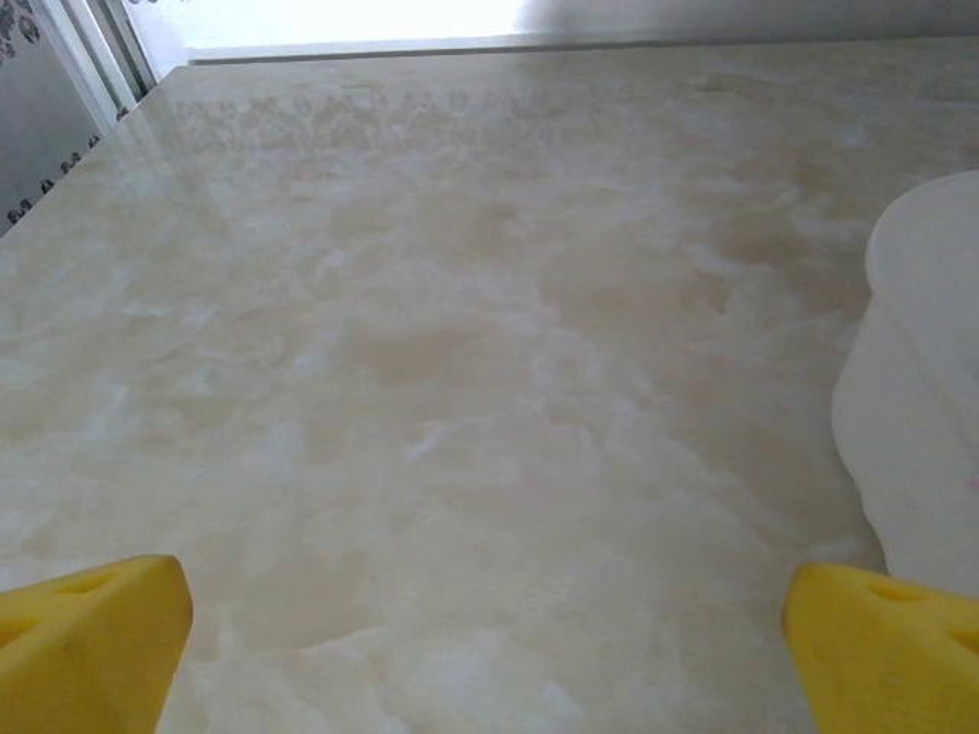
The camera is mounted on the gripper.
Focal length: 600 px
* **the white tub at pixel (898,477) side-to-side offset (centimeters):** 10.4 right
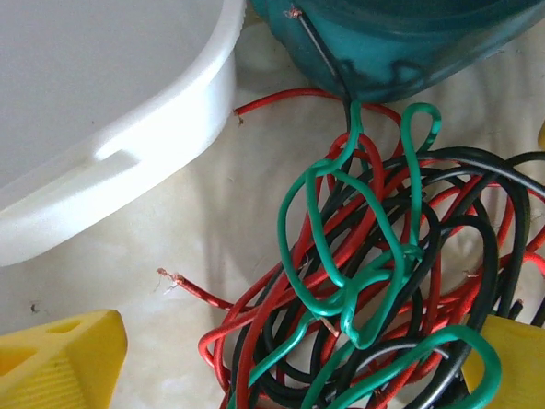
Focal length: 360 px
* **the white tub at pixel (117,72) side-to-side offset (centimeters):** 8.3 left
